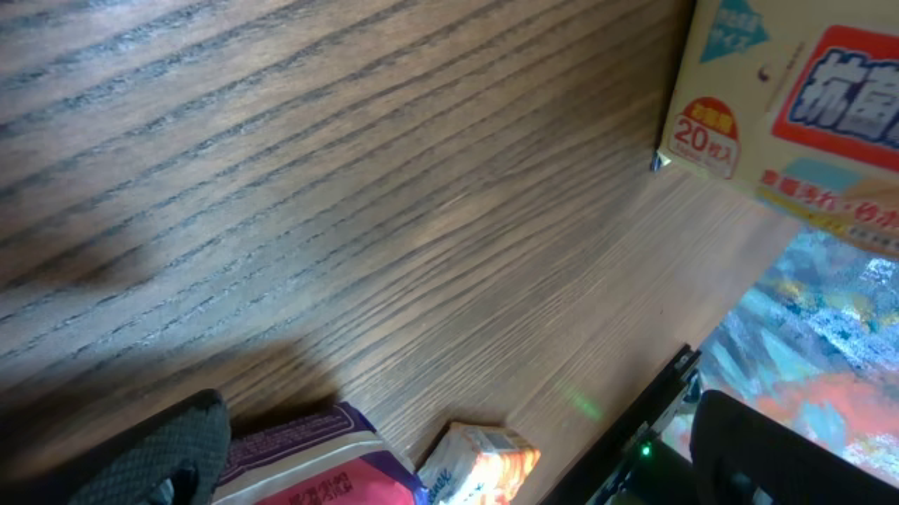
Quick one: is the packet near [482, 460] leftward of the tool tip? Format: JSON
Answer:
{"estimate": false}
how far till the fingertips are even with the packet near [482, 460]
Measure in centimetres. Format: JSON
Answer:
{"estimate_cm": 8.2}
